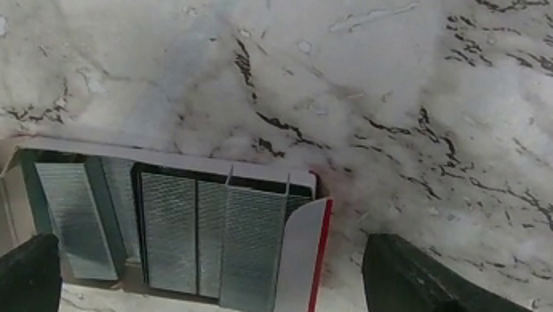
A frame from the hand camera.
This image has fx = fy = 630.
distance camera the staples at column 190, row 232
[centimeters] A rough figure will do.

around 15 cm

